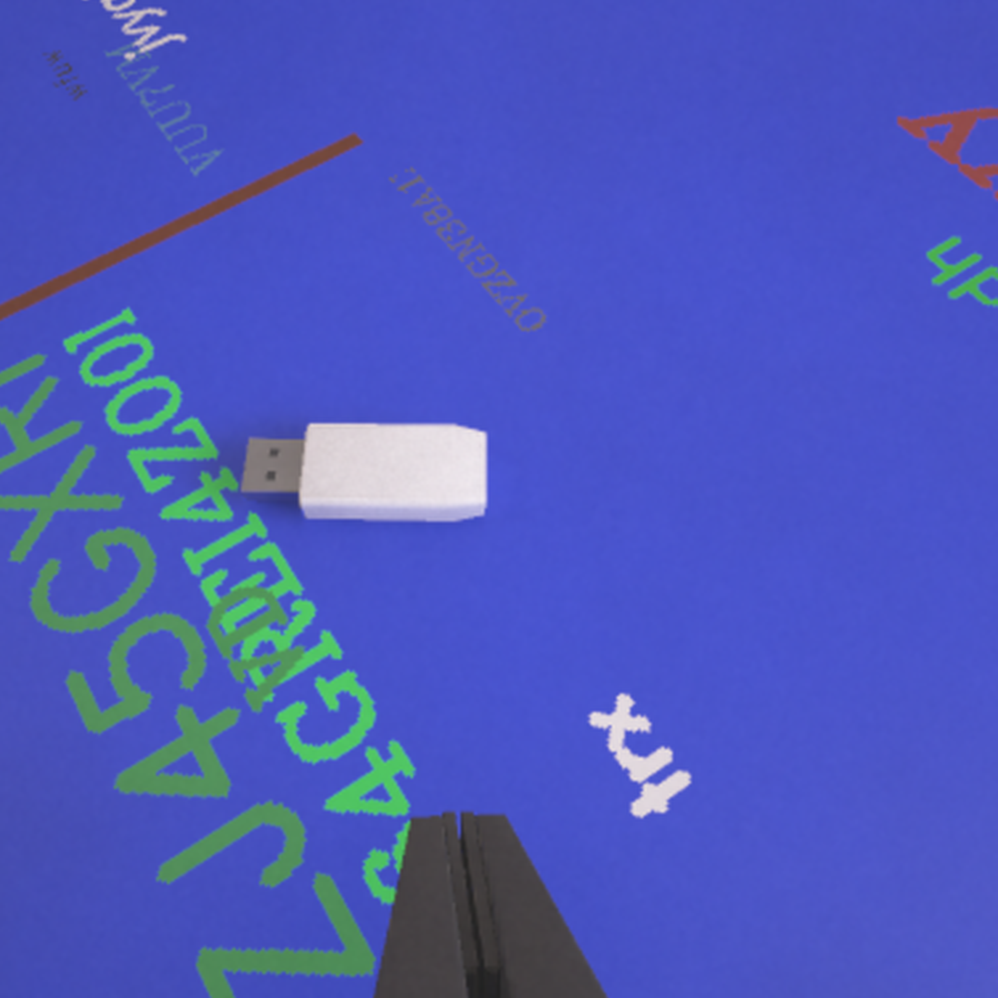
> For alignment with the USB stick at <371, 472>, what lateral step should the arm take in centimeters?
left by 1.0 centimetres
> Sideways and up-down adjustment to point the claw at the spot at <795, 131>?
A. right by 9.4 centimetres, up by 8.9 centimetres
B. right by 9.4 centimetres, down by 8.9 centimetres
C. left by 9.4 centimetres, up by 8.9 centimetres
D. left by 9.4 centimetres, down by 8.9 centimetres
A
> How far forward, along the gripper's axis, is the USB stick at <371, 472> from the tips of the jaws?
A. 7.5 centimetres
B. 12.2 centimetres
A
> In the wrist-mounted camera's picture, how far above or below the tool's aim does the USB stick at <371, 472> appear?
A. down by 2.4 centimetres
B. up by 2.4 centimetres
B
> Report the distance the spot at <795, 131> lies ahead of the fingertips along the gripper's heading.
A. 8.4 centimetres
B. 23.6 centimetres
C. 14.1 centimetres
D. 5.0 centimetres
C
